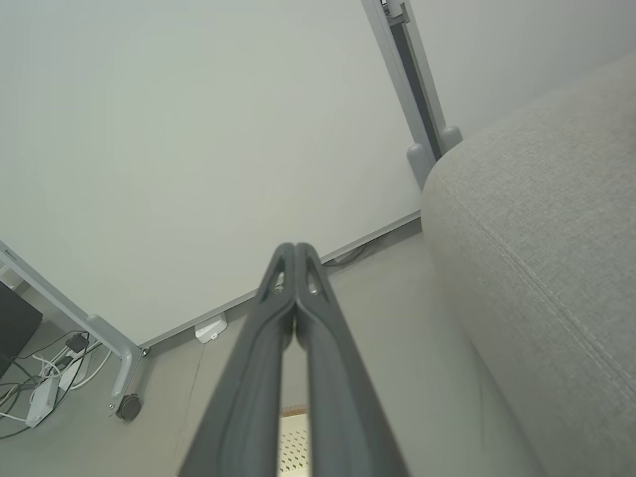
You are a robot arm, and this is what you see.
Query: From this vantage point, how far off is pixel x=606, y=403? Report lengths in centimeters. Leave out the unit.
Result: 18.9
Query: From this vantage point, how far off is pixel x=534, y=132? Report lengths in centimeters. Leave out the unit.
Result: 35.4
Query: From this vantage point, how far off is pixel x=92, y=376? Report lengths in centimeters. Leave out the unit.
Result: 110.2
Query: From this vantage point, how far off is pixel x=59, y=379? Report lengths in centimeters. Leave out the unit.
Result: 116.9
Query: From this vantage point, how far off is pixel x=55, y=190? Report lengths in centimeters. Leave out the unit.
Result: 68.1
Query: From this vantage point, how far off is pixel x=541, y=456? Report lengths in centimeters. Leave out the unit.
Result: 30.1
